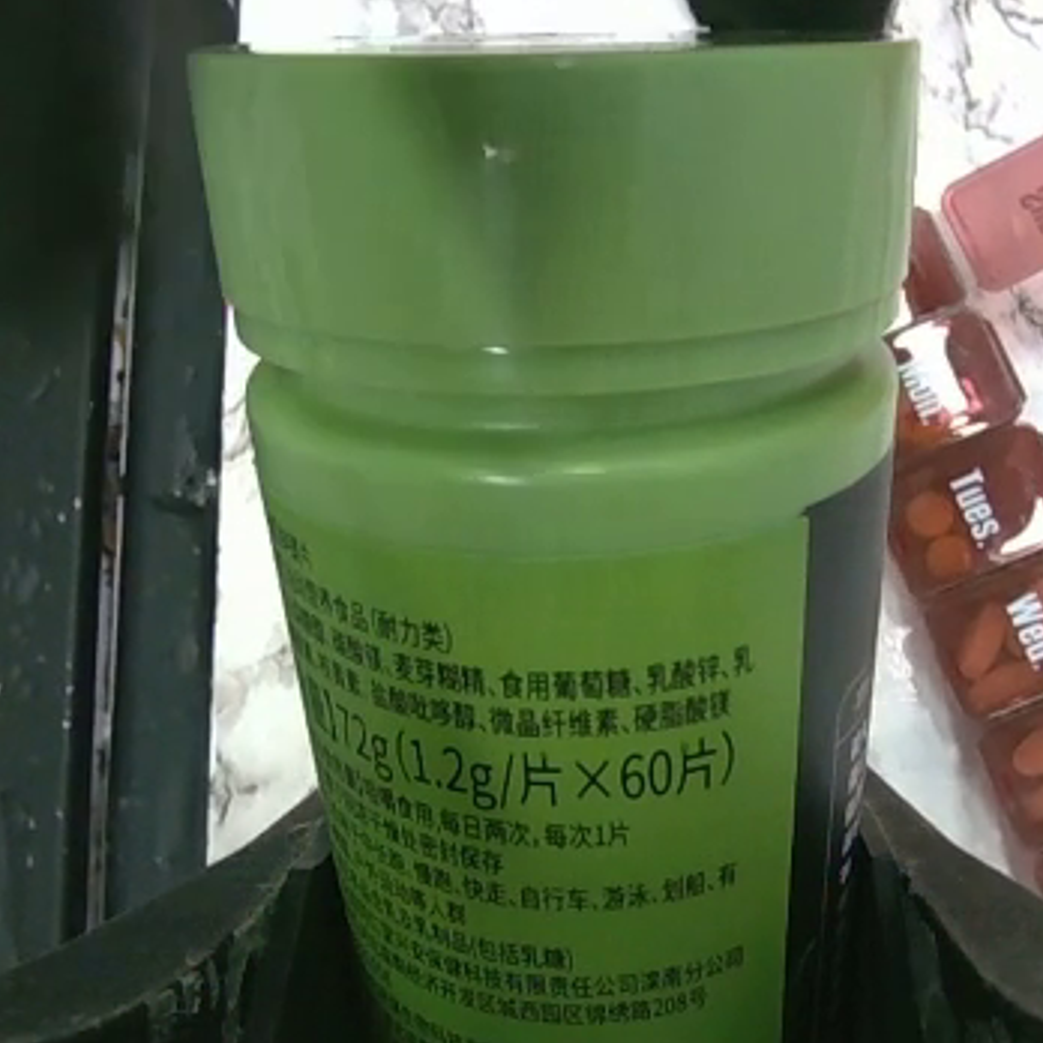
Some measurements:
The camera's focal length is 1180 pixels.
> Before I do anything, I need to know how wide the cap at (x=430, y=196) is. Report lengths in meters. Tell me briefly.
Edge to edge, the cap at (x=430, y=196) spans 0.016 meters.
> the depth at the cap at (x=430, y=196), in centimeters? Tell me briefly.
In this image, the depth of the cap at (x=430, y=196) is roughly 6.4 centimeters.
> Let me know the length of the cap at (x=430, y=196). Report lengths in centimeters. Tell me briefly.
The overall length of the cap at (x=430, y=196) works out to 4.5 centimeters.
